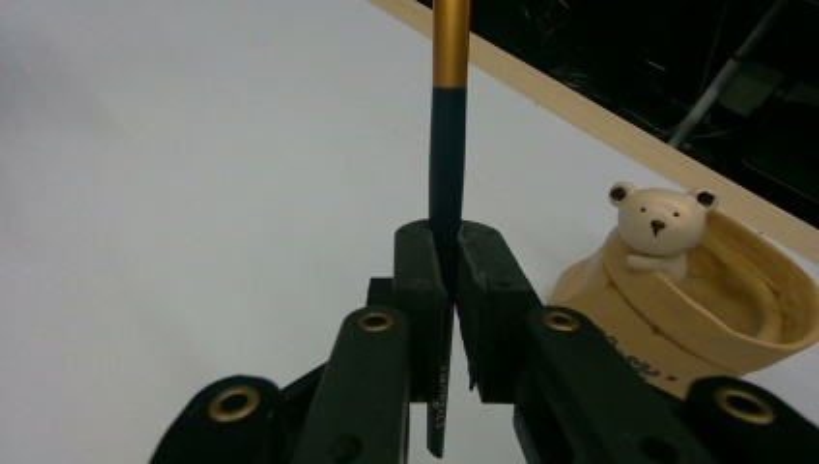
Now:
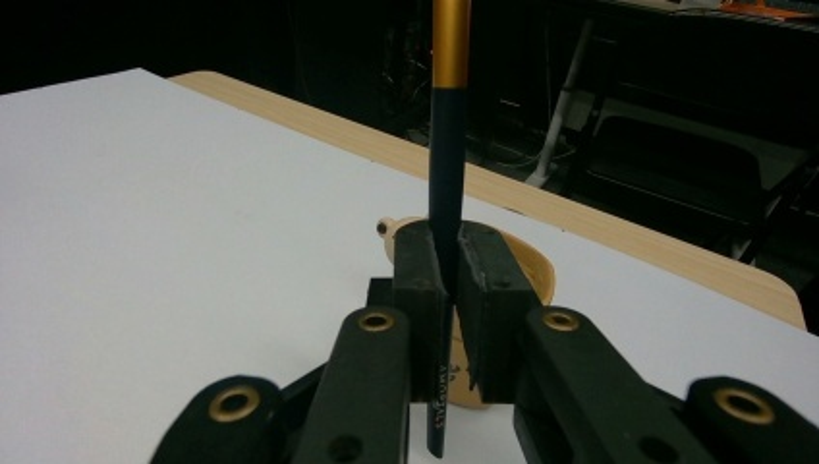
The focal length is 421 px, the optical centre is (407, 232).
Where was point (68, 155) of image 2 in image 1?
[234, 39]
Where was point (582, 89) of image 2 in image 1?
[759, 62]
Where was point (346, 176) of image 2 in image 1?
[507, 115]
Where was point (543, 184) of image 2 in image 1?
hidden
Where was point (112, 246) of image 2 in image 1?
[274, 141]
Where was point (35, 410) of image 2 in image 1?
[208, 288]
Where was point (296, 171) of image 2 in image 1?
hidden
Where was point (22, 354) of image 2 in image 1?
[196, 230]
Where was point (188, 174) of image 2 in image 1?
[345, 80]
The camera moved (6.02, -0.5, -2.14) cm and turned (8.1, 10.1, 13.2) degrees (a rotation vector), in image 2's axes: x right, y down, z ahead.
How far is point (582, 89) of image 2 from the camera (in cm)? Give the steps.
In image 1: (759, 62)
Lens distortion: small
Corrected for the turn = (759, 62) rotated by (-8.1, -10.1, -13.2) degrees = (602, 86)
Parallax in x = 602 − 582 = 20 px
Pixels from centre = 602 − 407 = 195 px
Depth = (focal length × move right − pixels from centre × move ahead) ÷ parallax = (421 × 6.02 − 195 × (-2.14)) ÷ 20 = (2534.42 − (-417.3)) ÷ 20 = 2951.72 ÷ 20 = 147.6 cm
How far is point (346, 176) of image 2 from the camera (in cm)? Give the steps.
In image 1: (507, 115)
Lens distortion: small
Corrected for the turn = (507, 115) rotated by (-8.1, -10.1, -13.2) degrees = (409, 168)
Parallax in x = 409 − 346 = 63 px
Pixels from centre = 409 − 407 = 2 px
Depth = (focal length × move right − pixels from centre × move ahead) ÷ parallax = (421 × 6.02 − 2 × (-2.14)) ÷ 63 = (2534.42 − (-4.28)) ÷ 63 = 2538.7 ÷ 63 = 40.3 cm
